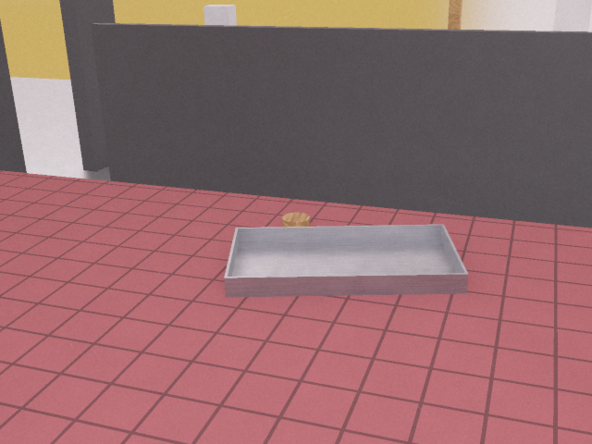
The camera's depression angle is 22 degrees.
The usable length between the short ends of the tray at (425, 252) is 24 centimetres.
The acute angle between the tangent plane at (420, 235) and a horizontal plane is 89 degrees.
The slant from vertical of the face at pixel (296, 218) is 88 degrees.
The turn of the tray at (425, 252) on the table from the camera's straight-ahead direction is 89 degrees.
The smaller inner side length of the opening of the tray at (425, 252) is 13 centimetres.
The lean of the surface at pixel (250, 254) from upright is 90 degrees.
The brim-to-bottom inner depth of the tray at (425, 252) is 2 centimetres.
